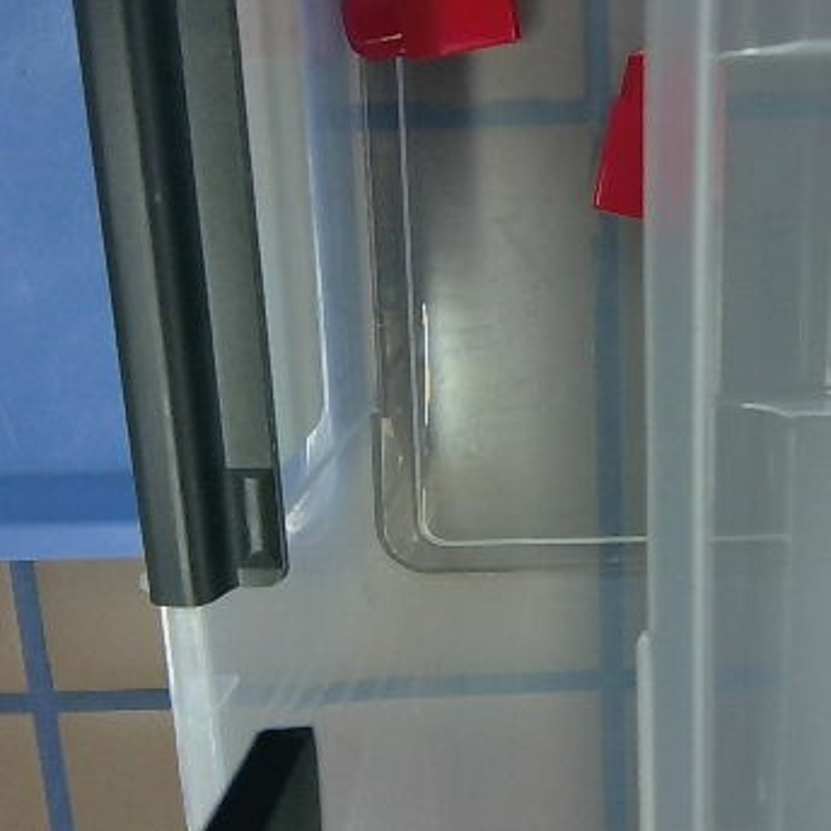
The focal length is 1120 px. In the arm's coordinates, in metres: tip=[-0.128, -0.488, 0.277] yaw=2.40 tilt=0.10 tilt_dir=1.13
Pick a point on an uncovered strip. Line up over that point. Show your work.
Uncovered strip: pixel (513, 341)
Going straight down, the gripper lands at: (581, 344)
Offset right in the image ≈ -0.027 m
Offset up in the image ≈ 0.003 m
Image right, in the arm's axes = (cos(yaw), sin(yaw)) = (cos(2.40), sin(2.40)) = (-0.737, 0.675)
Image up, in the arm's axes = (-sin(yaw), cos(yaw)) = (-0.675, -0.737)
Move = offset right · image right + offset up · image up = -0.027 · (-0.737, 0.675) + 0.003 · (-0.675, -0.737) = (0.018, -0.020) m
Goal = tip + move = (-0.128, -0.488) + (0.018, -0.020) = (-0.110, -0.508) m
Distance to move = √(0.018² + (-0.020)²) = 0.027 m
Lined up to begin with (within 0.02 m)? 0.027 ≥ 0.02, so no
